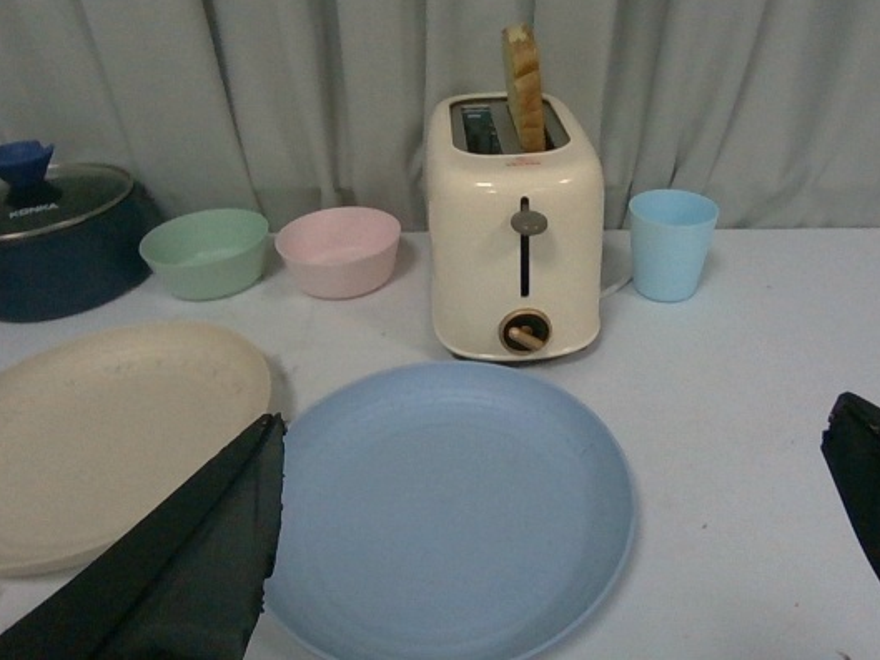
How much left-right adjustment before the fingers are lined up with the blue plate seen at (449,512) in metres? No need to be exact. Reply in plain English.
The left/right displacement of the blue plate seen at (449,512) relative to the tool tip is 0.02 meters to the left.

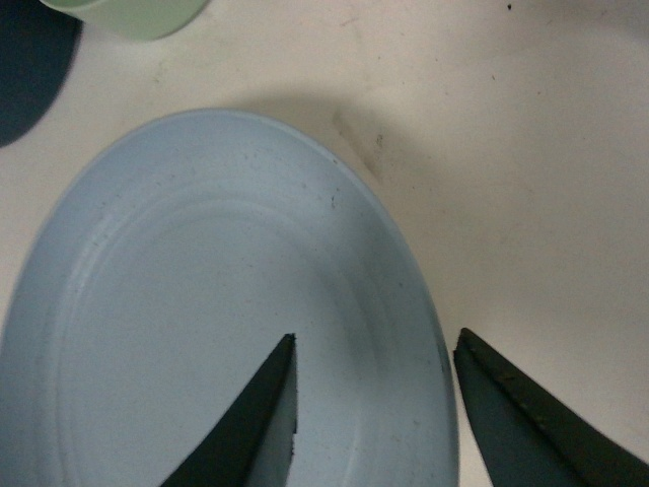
How much left-right adjustment before the fingers are lined up with the blue plate seen at (184,324) in metres? No need to be exact. Reply in plain English.
The left/right displacement of the blue plate seen at (184,324) relative to the tool tip is 0.08 meters to the left.

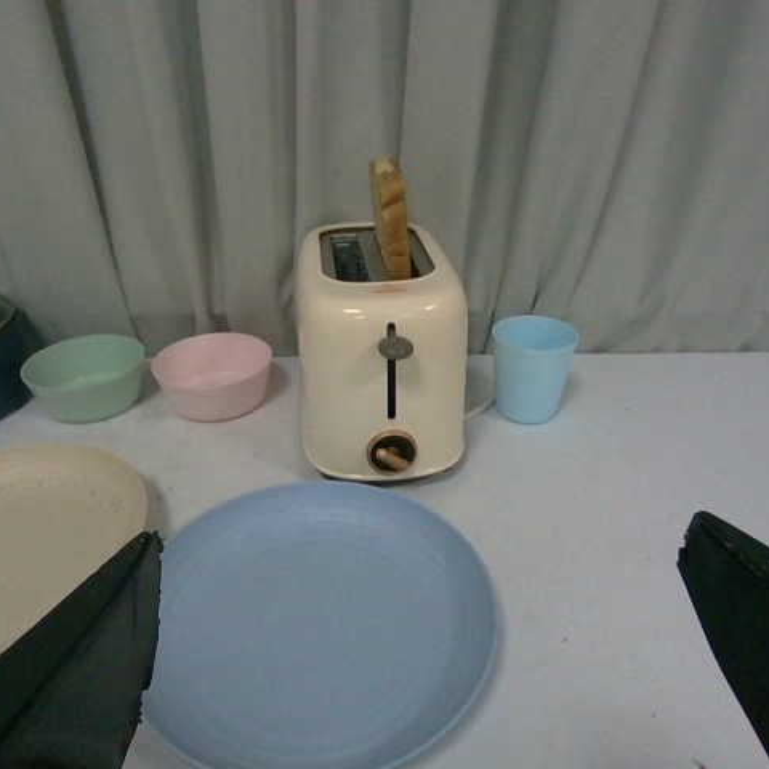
How much left-right adjustment before the fingers are lined up with the blue plate seen at (321,625) in metres? No need to be exact. Reply in plain English.
The left/right displacement of the blue plate seen at (321,625) relative to the tool tip is 0.02 meters to the left.

